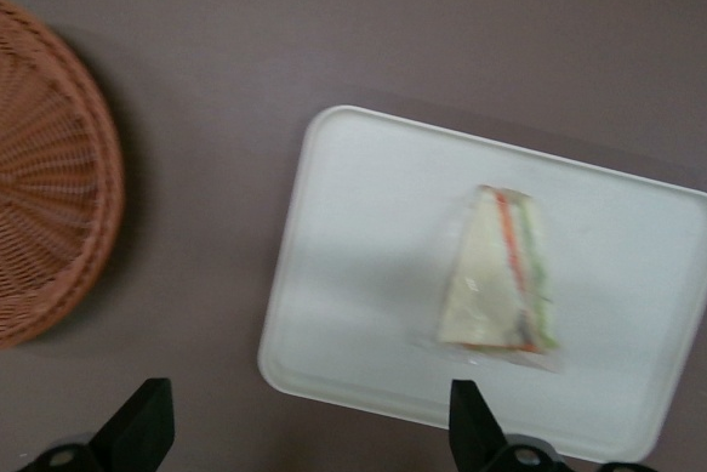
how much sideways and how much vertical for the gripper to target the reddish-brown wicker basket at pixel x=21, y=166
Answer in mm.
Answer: 270 millimeters left and 70 millimeters up
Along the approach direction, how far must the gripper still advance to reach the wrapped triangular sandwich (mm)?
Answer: 255 millimeters
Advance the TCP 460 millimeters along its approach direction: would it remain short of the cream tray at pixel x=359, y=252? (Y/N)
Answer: N
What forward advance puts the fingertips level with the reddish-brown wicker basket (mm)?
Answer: 256 millimeters
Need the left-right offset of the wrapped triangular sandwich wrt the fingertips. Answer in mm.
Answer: 148 millimeters right
